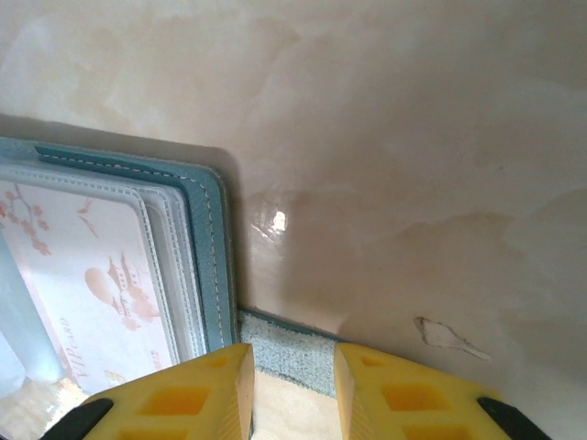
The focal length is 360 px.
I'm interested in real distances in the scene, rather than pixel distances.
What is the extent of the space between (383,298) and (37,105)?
0.347 feet

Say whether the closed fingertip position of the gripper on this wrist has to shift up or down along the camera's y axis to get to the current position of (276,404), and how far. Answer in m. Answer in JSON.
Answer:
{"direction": "down", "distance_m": 0.023}

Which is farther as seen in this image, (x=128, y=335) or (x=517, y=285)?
(x=128, y=335)

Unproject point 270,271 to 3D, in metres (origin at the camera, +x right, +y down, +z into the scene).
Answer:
(-0.006, 0.012, 0.091)

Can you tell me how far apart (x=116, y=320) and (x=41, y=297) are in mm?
35

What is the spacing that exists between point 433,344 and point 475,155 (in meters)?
0.043

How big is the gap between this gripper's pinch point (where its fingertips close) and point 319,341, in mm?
8

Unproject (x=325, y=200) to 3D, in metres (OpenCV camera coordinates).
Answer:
(0.007, -0.005, 0.075)

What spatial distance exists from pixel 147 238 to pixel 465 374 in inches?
3.20

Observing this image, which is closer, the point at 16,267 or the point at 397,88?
the point at 397,88

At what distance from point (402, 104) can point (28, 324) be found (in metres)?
0.162

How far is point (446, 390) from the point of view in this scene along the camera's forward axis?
6.6cm

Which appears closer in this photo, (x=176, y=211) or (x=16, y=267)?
(x=176, y=211)

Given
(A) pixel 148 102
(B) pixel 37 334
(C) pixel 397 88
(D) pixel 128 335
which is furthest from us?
(B) pixel 37 334

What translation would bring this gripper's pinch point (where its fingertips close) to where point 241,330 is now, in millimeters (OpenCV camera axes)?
(-15, -5, 9)

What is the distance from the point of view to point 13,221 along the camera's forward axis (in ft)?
0.350

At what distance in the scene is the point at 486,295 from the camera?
0.070 m

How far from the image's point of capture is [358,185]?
0.071 meters

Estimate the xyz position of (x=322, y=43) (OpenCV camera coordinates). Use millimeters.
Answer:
(5, -31, 62)

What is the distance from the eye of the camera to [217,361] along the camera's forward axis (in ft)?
0.260

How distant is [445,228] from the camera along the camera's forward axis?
6.8 centimetres

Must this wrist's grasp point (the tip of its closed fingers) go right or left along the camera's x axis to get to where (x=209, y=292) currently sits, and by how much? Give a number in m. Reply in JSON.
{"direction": "left", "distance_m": 0.022}

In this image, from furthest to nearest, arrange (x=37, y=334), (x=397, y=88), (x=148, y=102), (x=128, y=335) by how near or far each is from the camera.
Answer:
(x=37, y=334) > (x=128, y=335) > (x=148, y=102) > (x=397, y=88)

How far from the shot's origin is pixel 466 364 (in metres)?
0.079

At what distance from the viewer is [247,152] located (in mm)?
78

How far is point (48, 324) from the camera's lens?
13.1 centimetres
